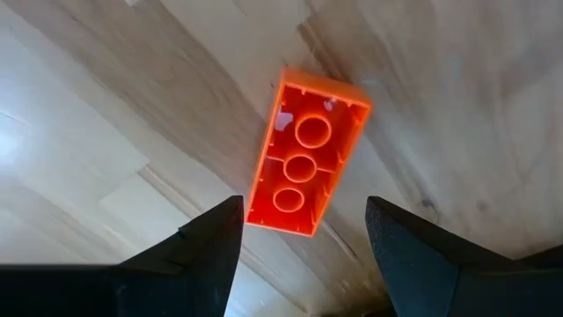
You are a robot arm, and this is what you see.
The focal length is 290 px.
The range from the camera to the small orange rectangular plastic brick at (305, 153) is 0.110 metres.
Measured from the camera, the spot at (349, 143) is 0.109 metres away.
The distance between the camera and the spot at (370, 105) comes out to 0.101 metres.
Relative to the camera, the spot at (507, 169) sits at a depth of 0.138 metres.
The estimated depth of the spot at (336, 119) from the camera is 0.112 metres.
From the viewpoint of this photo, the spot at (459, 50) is 0.110 metres away.
